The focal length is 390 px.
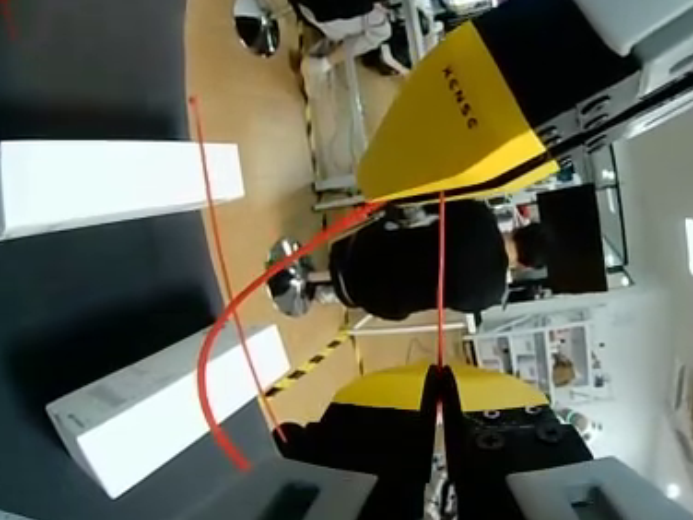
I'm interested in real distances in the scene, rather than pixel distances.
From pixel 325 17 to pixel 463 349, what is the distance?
12.799 ft

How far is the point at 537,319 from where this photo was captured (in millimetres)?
4328

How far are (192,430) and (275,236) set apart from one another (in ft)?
5.012

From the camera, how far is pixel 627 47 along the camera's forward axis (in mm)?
45

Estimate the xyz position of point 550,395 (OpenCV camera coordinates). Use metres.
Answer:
(2.381, 1.782, 4.143)

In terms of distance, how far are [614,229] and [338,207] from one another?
16.356 ft

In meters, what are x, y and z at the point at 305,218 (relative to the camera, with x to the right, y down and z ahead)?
(-0.220, -0.212, 2.037)

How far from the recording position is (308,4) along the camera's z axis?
1.361 meters

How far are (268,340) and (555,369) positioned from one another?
4.528 meters

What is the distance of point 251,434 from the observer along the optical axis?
1.736 feet

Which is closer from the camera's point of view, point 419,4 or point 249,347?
point 249,347

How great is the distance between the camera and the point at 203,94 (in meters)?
1.443

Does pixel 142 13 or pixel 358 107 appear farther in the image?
pixel 358 107

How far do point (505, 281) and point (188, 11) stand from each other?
1728mm

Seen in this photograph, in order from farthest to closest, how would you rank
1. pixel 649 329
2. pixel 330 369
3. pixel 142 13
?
pixel 649 329, pixel 330 369, pixel 142 13

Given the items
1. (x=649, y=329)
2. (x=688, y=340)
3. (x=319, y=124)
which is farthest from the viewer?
(x=649, y=329)

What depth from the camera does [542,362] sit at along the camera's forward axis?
408.1 centimetres

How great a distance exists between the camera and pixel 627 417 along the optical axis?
3809 millimetres

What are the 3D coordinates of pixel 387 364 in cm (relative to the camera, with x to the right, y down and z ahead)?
(26.3, 73.0, 264.9)

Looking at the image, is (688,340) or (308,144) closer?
(308,144)

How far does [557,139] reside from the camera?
0.067 m

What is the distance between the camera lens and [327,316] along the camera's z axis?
6.945 ft

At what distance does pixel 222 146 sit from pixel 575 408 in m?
5.162
